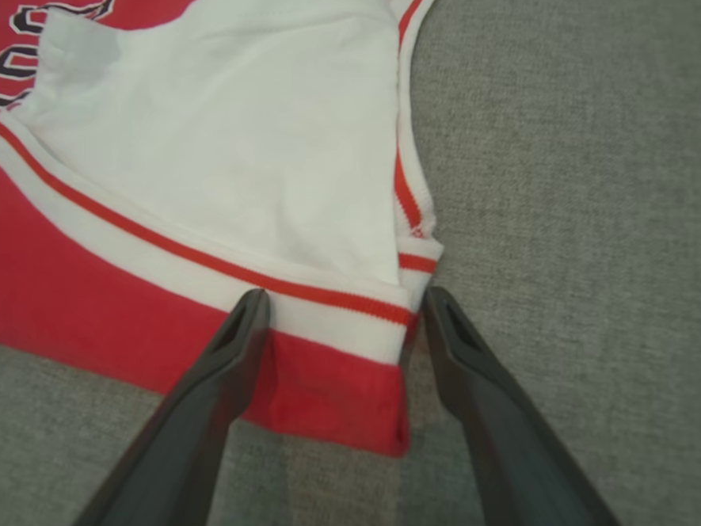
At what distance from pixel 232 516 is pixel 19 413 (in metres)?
0.070

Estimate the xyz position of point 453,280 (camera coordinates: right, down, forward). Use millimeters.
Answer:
(27, 5, 105)

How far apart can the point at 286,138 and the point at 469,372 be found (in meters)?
0.088

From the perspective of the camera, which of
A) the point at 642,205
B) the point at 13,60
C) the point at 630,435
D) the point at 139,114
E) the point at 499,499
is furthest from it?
the point at 13,60

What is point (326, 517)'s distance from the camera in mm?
87

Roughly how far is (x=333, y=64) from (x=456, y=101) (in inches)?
1.72

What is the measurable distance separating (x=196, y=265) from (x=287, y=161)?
0.041 metres

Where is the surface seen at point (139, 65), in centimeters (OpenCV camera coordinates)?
(-8.1, -7.6, 14.6)

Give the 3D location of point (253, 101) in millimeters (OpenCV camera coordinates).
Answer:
(-33, -55, 132)

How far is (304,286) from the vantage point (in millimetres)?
102

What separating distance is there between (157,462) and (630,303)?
0.109 metres

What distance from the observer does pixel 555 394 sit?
0.302ft

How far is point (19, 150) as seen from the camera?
126 millimetres

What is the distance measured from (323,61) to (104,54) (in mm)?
91

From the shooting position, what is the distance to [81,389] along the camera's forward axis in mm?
105

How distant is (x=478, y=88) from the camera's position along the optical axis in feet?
0.432

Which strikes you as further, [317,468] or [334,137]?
[334,137]

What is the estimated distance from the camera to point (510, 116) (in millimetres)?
125

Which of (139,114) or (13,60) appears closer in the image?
(139,114)

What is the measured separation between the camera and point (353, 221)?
4.20 inches

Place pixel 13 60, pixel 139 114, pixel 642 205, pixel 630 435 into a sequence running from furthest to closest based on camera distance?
pixel 13 60, pixel 139 114, pixel 642 205, pixel 630 435

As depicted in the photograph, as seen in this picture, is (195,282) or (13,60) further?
(13,60)

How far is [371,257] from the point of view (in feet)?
0.335
